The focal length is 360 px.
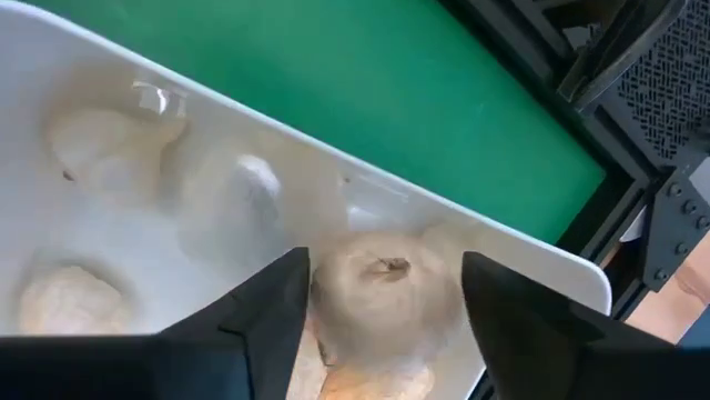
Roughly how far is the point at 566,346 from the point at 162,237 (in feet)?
0.464

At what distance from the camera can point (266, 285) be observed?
0.257ft

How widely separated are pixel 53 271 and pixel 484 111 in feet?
0.632

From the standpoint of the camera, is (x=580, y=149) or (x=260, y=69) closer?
(x=260, y=69)

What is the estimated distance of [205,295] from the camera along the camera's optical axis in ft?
0.516

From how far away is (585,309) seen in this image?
7.1cm

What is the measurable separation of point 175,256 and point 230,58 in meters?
0.083

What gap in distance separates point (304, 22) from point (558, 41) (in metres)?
0.111

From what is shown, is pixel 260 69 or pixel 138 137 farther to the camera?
pixel 260 69

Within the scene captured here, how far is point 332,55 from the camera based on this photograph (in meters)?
0.149

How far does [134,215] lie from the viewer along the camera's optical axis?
13.9 cm

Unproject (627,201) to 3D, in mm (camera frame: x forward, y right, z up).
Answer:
(201, 153, 0)

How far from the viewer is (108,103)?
0.113 m

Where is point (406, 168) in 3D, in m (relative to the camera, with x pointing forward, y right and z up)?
(0.173, 0.025, 0.016)

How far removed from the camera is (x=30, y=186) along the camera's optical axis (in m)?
0.120

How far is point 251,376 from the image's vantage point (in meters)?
0.060

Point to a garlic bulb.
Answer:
(382, 291)

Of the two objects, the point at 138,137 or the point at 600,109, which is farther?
the point at 600,109
